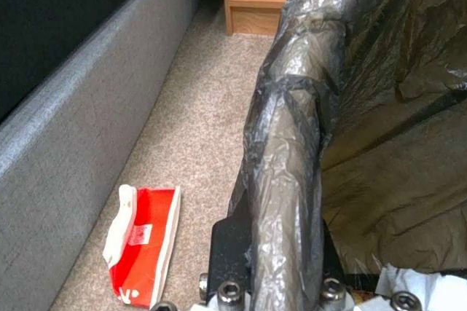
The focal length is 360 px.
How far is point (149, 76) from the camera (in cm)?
69.5
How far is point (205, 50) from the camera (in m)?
0.820
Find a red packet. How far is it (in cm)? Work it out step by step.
Position in the image: (138, 252)
Edges: (108, 235), (172, 250)
Span in pixels = √((172 - 108)² + (250 - 235)²) = 66 px
Physical span ≈ 9.8 cm
Depth = focal length × physical span / span in pixels = 360 × 9.8 / 66 = 53.5 cm
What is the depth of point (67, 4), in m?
0.502
